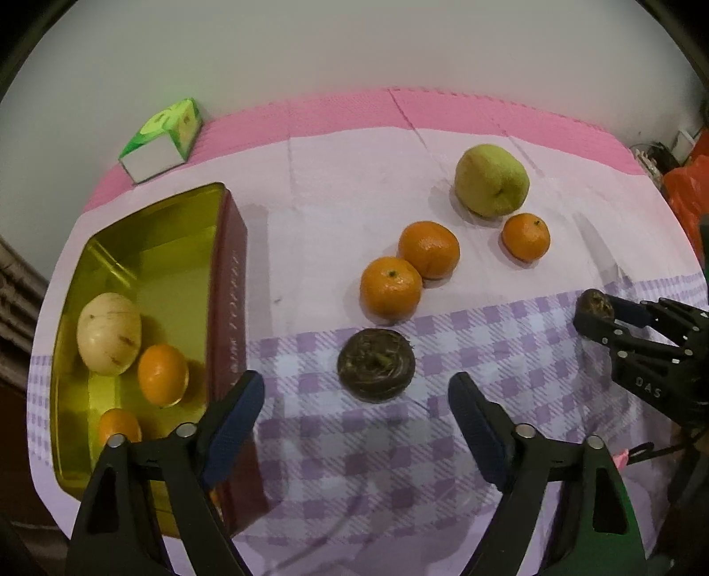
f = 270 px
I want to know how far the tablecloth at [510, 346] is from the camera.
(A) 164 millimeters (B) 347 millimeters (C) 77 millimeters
(A)
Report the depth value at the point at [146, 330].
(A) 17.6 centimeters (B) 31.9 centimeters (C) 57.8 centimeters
(A)
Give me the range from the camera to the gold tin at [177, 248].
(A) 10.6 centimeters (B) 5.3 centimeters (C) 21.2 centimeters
(C)
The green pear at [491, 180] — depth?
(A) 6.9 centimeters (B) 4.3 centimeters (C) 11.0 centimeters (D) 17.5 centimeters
(D)
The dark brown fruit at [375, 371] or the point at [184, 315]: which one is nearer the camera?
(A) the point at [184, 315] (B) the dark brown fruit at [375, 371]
(B)
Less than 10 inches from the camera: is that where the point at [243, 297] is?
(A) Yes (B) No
(A)
